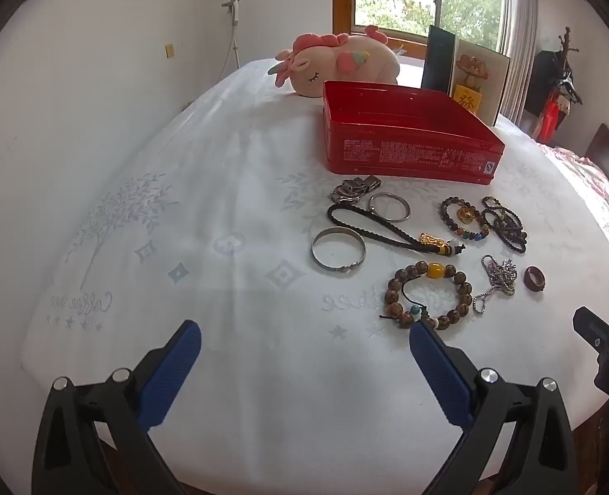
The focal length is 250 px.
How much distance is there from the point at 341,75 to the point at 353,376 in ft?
1.844

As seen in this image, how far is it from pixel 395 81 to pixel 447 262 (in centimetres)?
52.4

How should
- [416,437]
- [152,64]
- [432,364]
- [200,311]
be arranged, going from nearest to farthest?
1. [432,364]
2. [416,437]
3. [200,311]
4. [152,64]

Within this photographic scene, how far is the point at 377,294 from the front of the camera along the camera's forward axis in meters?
0.196

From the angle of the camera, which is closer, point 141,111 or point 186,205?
point 186,205

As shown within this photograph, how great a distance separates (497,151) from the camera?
24.9 cm

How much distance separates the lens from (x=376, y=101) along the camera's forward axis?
0.420 m

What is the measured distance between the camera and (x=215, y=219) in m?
0.266

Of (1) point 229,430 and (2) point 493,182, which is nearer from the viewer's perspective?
(1) point 229,430

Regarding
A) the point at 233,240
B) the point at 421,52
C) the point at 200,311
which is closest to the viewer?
the point at 200,311

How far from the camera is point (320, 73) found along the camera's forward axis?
1.487ft

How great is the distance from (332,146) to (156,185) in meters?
0.259

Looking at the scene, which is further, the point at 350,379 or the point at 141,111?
the point at 141,111

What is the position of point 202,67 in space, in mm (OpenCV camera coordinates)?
(-738, -1319, 1394)

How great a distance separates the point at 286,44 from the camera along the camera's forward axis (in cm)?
141.6

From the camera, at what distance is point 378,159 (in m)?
0.284

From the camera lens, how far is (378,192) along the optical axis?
0.277m

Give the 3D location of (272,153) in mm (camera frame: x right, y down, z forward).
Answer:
(-45, -134, 345)

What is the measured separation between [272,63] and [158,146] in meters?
0.791

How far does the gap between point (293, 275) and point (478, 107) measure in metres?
0.645

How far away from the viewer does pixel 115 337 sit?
6.93 inches

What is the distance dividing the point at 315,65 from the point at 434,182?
1.198ft

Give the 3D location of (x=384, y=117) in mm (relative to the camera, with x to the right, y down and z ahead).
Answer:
(155, -256, 433)
